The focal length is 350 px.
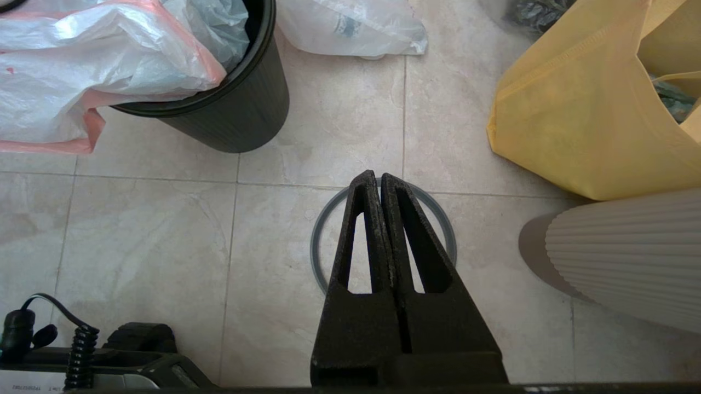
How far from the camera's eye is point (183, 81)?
1.166 feet

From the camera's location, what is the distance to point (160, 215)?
638 mm

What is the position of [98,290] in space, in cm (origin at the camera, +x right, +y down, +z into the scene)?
(-45.1, 16.7, 62.0)

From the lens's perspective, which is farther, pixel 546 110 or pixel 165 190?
pixel 165 190

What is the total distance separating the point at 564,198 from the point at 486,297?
237mm

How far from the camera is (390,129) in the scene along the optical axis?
0.66m

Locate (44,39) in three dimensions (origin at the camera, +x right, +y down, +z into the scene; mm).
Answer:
(-265, -137, 300)

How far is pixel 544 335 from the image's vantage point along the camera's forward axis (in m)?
0.61

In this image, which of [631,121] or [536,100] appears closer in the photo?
[631,121]

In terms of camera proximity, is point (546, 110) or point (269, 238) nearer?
point (546, 110)

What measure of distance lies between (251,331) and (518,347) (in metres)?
0.47

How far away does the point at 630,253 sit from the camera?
0.39 m

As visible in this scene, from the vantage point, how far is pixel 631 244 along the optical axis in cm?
39.0

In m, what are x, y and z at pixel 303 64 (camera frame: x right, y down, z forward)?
(-0.091, -0.257, 0.676)

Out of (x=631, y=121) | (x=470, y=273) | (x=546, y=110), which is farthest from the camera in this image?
(x=470, y=273)

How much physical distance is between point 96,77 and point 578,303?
0.77 meters

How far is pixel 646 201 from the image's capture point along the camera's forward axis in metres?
0.40

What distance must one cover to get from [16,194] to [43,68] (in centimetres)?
49.3

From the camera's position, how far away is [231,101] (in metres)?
0.42

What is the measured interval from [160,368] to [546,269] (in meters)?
0.57

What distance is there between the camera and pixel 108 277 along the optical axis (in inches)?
24.49

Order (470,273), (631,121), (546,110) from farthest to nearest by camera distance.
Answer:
(470,273)
(546,110)
(631,121)

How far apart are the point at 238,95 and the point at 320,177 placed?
0.845 feet
